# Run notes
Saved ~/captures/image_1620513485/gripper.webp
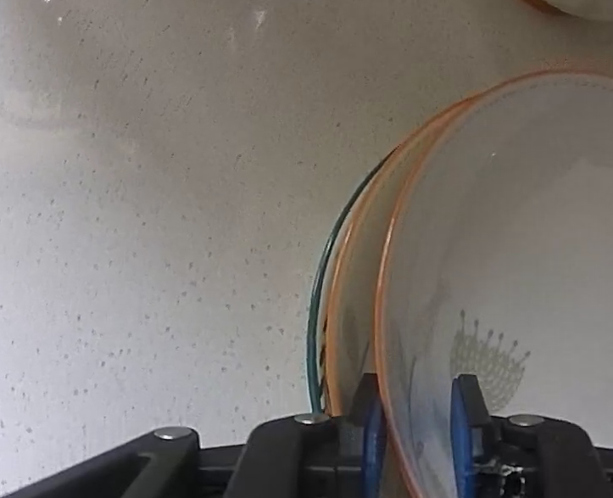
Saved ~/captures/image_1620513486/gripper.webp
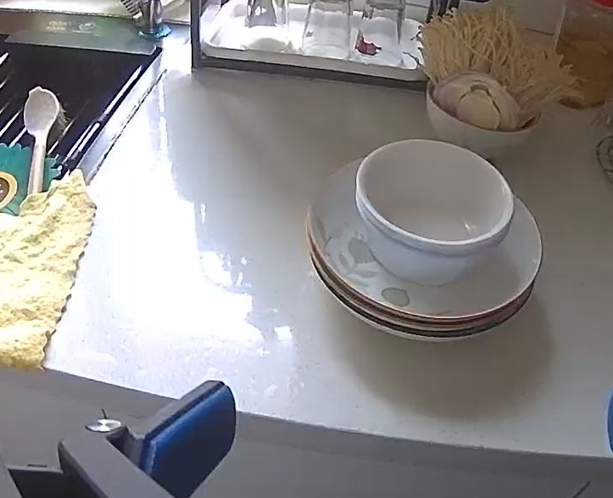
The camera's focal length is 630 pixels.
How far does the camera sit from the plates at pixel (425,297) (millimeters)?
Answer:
approximately 463 millimetres
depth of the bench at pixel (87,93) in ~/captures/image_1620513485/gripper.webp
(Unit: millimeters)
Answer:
approximately 211 millimetres
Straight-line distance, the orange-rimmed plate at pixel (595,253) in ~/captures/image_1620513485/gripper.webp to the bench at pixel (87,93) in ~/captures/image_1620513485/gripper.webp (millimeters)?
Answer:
approximately 184 millimetres
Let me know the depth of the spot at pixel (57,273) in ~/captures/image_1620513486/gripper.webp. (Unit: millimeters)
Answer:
approximately 501 millimetres
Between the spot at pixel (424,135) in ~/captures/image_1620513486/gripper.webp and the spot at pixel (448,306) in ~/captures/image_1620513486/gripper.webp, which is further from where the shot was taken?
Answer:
the spot at pixel (424,135) in ~/captures/image_1620513486/gripper.webp
